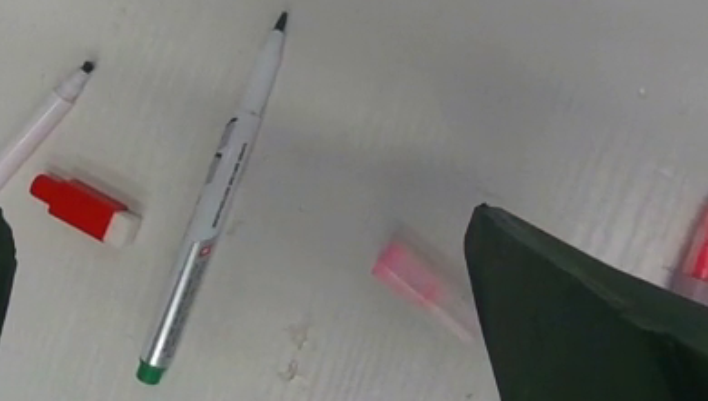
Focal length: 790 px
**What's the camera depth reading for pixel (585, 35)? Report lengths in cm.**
About 25.1 cm

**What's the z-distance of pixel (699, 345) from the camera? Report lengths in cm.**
About 8.9 cm

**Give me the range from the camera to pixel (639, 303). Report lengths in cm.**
About 10.3 cm

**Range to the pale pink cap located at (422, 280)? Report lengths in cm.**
About 25.9 cm

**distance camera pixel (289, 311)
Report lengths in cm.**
About 26.8 cm

